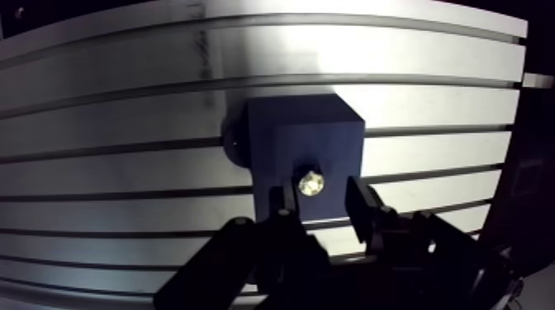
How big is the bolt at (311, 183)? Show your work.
Physical span: about 1.7 cm
Opposite edges: (302, 193), (320, 175)
Span in pixels = sqrt((320 - 302)^2 + (193 - 175)^2) = 25 px
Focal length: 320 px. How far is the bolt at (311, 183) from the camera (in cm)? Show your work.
Depth = focal length * physical span / span in pixels = 320 * 1.7 / 25 = 21.8 cm
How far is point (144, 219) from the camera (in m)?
0.301
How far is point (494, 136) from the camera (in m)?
0.284
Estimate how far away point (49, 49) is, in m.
0.224
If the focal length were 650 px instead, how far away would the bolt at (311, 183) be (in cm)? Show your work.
Depth = focal length * physical span / span in pixels = 650 * 1.7 / 25 = 44.2 cm
